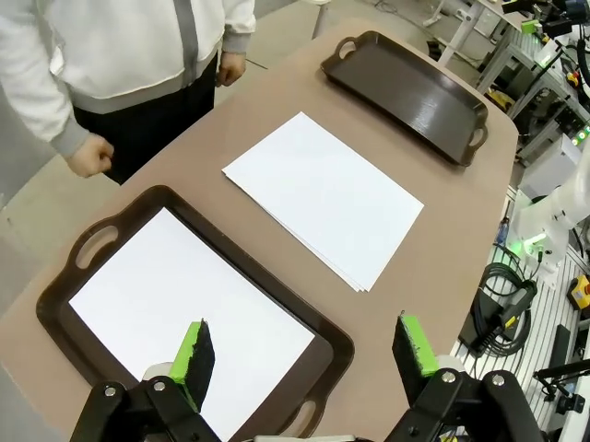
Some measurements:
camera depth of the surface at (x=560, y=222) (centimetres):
67.0
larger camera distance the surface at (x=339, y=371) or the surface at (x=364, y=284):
surface at (x=364, y=284)
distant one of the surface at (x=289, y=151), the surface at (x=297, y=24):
surface at (x=297, y=24)
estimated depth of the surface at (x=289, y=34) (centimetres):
220.3
